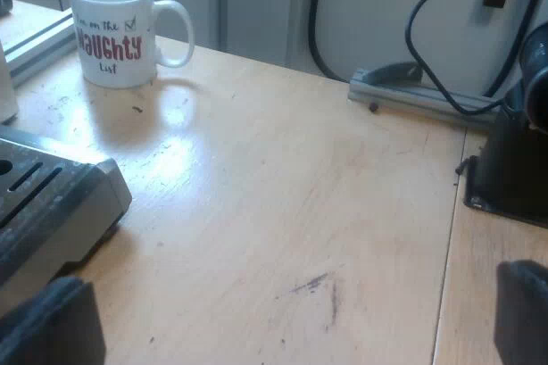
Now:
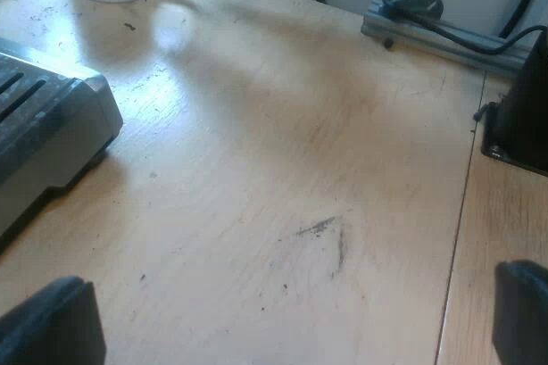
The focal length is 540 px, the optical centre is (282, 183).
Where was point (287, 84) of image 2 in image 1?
[281, 151]
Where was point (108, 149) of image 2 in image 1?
[119, 223]
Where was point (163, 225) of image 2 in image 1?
[170, 290]
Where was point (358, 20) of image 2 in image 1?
[345, 87]
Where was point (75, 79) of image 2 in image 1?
[88, 165]
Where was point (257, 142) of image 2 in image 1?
[254, 207]
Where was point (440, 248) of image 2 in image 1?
[427, 297]
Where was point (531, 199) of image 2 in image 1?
[513, 245]
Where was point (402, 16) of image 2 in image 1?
[385, 82]
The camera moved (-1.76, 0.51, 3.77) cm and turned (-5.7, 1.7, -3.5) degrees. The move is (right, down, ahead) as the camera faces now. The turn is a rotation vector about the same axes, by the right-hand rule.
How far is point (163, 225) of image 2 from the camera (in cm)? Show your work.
In image 1: (170, 290)
Lens distortion: small
With the camera's turn undone = (170, 290) rotated by (5.7, -1.7, 3.5) degrees = (150, 228)
Shift in x = 150 - 163 = -13 px
Pixels from centre = 150 - 282 = -132 px
Depth = (focal length × move right - pixels from centre × move ahead) / shift = (540 × (-1.76) - (-132) × 3.77) / (-13) = (-950.4 - (-497.64)) / (-13) = -452.76 / (-13) = 34.8 cm
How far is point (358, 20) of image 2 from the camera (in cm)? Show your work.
In image 1: (345, 87)
Lens distortion: small
With the camera's turn undone = (345, 87) rotated by (5.7, -1.7, 3.5) degrees = (338, 34)
Shift in x = 338 - 358 = -20 px
Pixels from centre = 338 - 282 = 56 px
Depth = (focal length × move right - pixels from centre × move ahead) / shift = (540 × (-1.76) - 56 × 3.77) / (-20) = (-950.4 - 211.12) / (-20) = -1161.52 / (-20) = 58.1 cm
